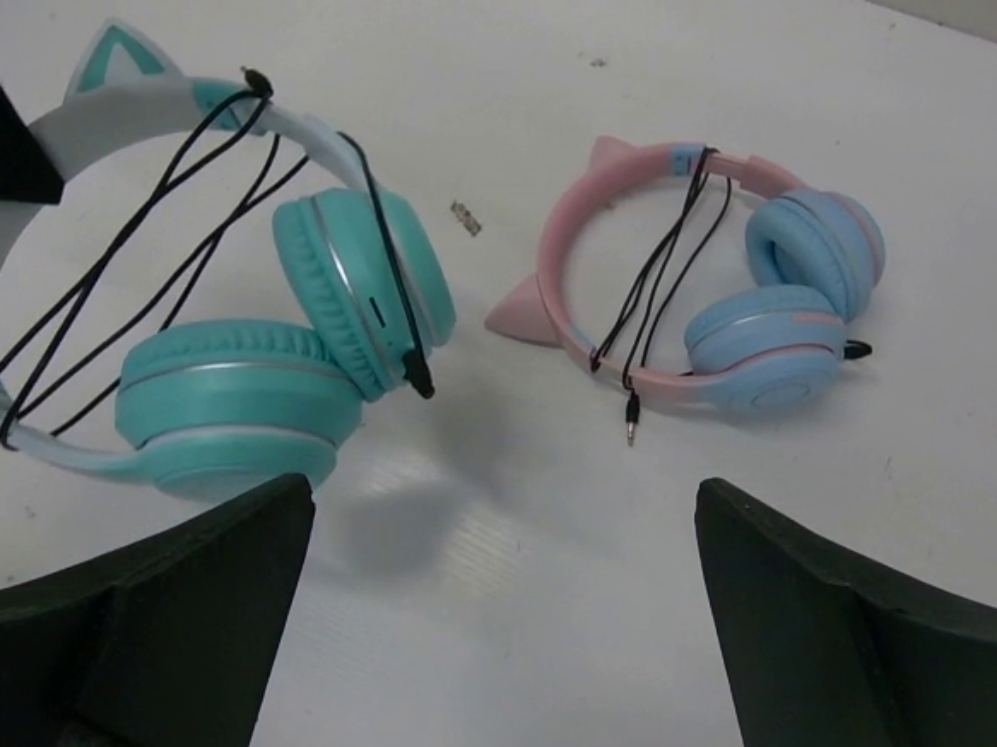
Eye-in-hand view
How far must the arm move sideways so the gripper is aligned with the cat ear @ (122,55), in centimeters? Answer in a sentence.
The left-right offset of the cat ear @ (122,55) with respect to the end effector is 17.6 cm to the left.
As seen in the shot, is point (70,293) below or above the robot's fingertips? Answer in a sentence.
In the shot, point (70,293) is above the robot's fingertips.
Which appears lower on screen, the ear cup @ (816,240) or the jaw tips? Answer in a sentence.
In the image, the jaw tips appear lower than the ear cup @ (816,240).
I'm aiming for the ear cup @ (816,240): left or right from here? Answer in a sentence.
Relative to the end effector, the ear cup @ (816,240) falls on the right.
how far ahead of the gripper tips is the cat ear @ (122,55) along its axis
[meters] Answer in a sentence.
The cat ear @ (122,55) lies ahead of the gripper tips, along the gripper axis, by 0.227 m.
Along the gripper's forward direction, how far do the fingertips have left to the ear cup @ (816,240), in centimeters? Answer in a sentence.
The fingertips would draw even with the ear cup @ (816,240) after a forward move of 23.4 cm.
